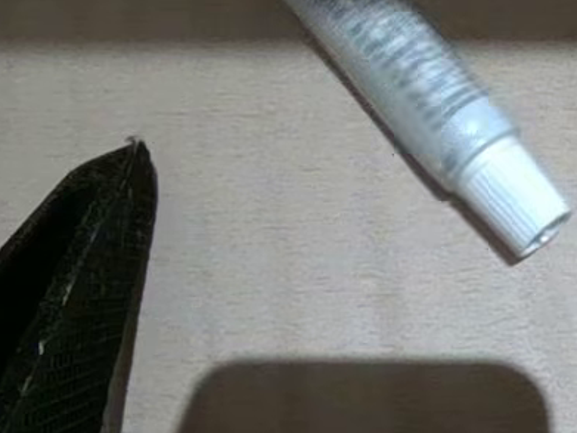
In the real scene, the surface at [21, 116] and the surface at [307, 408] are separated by 2 inches, point to point.
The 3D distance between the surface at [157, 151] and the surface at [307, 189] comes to 1 inch.
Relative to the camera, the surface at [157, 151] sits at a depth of 5 inches.
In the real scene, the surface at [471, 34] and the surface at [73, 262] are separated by 3 inches, point to point.
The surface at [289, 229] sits 5 inches from the camera.
